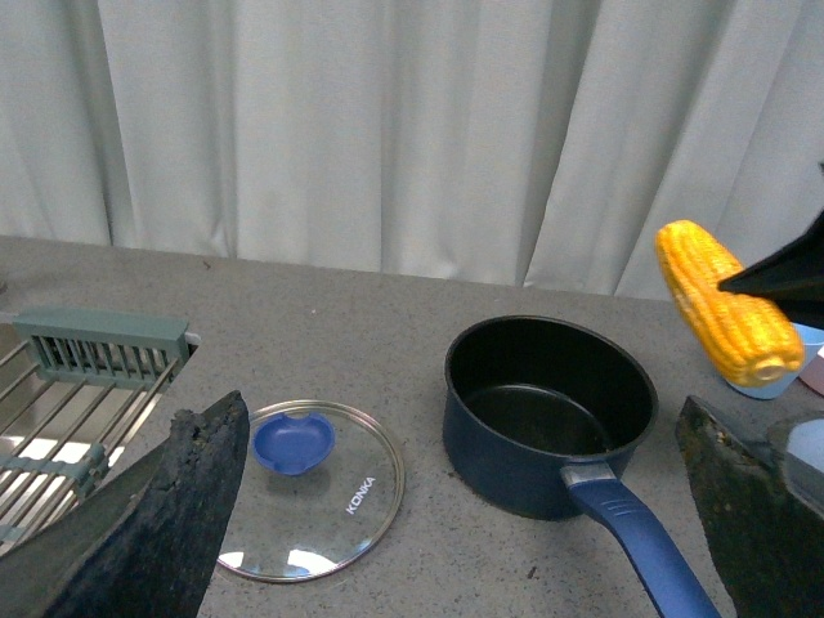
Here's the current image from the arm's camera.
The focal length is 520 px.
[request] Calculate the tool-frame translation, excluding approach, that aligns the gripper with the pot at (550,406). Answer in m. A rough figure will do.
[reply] The alignment correction needed for the pot at (550,406) in the gripper's own frame is 0.13 m right and 0.26 m down.
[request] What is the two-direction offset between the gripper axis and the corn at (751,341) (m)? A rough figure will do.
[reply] The in-plane displacement from the gripper axis to the corn at (751,341) amounts to 0.16 m right and 0.07 m down.
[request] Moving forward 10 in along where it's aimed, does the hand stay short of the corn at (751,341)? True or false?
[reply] false
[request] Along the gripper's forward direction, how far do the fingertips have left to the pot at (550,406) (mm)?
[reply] In the pointing direction, the distance still to close between the jaws and the pot at (550,406) is 315 mm.
